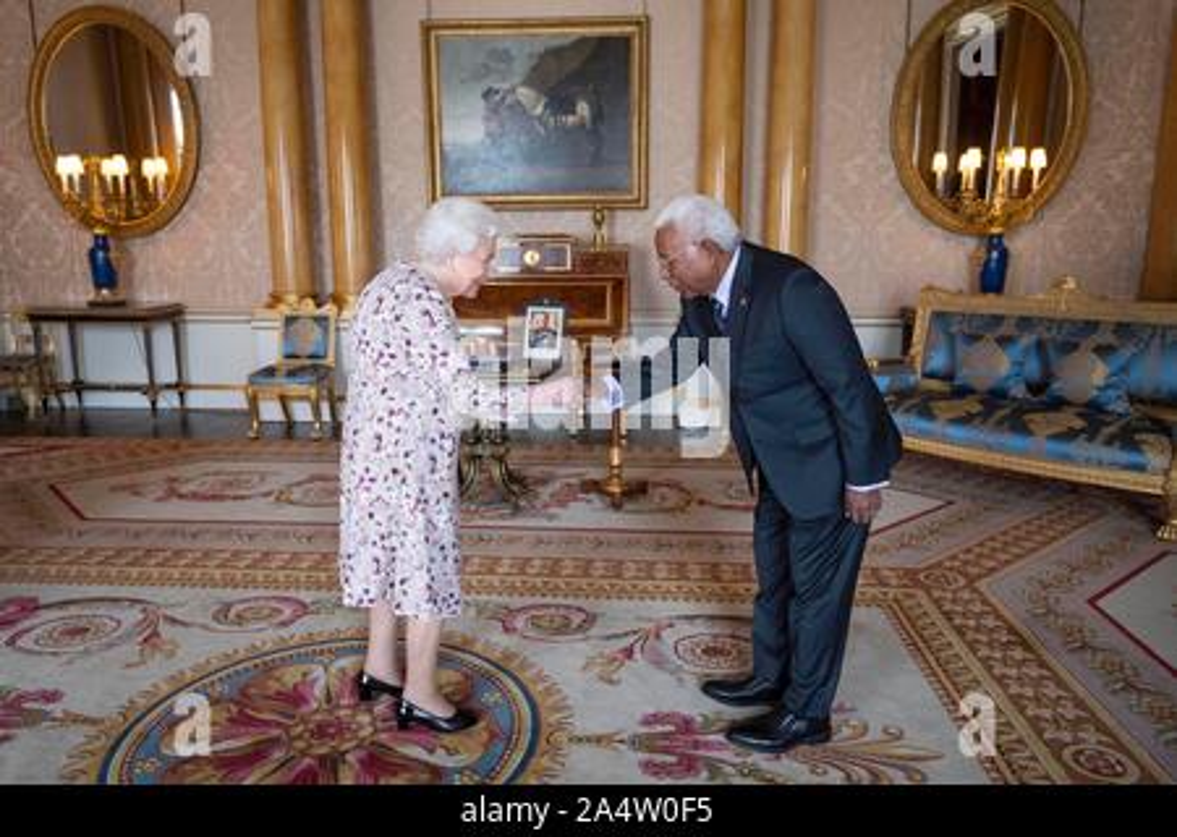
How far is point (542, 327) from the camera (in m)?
4.984
